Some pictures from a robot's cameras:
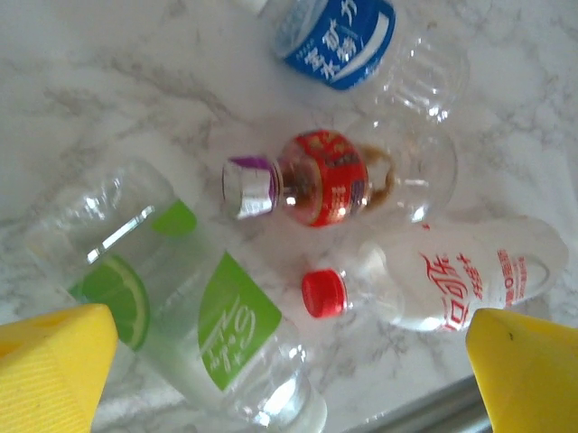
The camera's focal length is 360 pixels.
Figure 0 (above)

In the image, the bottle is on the right.
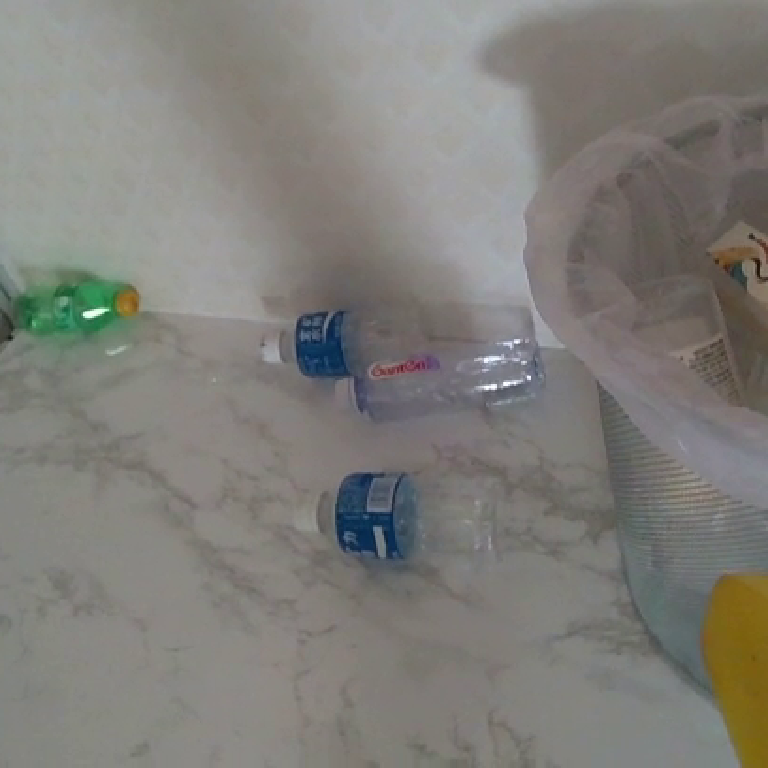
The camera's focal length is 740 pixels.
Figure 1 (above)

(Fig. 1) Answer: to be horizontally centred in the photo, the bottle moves right.
